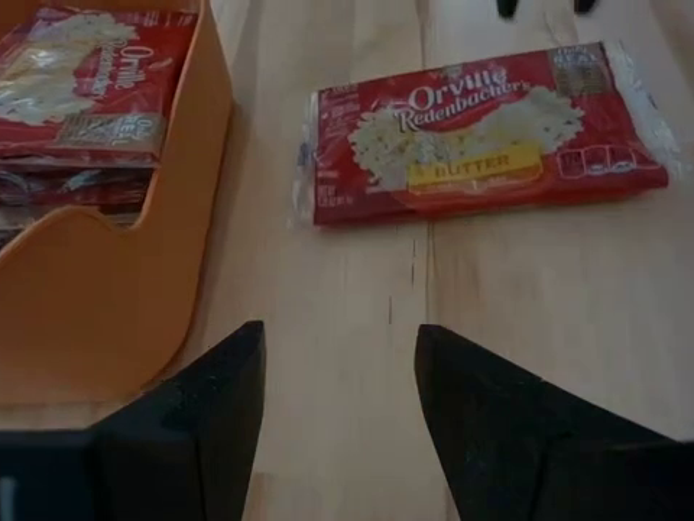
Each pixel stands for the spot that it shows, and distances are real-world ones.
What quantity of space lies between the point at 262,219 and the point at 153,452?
224 mm

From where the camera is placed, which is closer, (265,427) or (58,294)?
(58,294)

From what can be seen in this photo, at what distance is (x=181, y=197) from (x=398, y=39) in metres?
0.205

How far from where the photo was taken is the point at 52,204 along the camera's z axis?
19.1cm

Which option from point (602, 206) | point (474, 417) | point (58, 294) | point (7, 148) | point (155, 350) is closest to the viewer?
point (474, 417)

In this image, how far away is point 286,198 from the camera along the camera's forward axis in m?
0.268

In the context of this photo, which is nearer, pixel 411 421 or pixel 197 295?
pixel 411 421

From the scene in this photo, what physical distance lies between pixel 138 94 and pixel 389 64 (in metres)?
0.174

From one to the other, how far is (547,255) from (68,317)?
0.655ft

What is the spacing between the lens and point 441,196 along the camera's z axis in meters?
0.235

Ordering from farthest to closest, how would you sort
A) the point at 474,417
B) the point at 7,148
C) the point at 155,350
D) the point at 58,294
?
the point at 155,350, the point at 7,148, the point at 58,294, the point at 474,417

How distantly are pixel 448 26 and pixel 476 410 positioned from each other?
1.024ft

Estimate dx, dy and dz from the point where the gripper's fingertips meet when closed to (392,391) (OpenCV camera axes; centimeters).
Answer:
(1.8, 3.5, 8.9)

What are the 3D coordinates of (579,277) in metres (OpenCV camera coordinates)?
(0.101, 0.007, 0.214)

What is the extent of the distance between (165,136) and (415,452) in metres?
0.165

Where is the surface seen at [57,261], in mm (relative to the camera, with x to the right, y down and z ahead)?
(-88, 0, 134)

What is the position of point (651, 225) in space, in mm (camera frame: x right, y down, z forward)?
(137, -16, 223)

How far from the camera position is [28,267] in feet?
0.412

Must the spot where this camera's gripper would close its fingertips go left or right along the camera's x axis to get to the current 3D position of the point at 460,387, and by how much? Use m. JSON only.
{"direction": "right", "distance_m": 0.019}

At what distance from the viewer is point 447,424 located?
0.089 m

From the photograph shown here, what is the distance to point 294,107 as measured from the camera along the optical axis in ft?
1.018

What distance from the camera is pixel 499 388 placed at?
0.075 m

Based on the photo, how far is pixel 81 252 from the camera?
0.143 meters

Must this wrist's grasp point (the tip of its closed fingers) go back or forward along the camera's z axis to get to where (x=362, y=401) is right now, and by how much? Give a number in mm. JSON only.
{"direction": "forward", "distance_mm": 88}

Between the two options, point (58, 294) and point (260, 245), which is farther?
point (260, 245)

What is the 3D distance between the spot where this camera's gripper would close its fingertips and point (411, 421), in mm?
96

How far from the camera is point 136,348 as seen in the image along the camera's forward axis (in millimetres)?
190
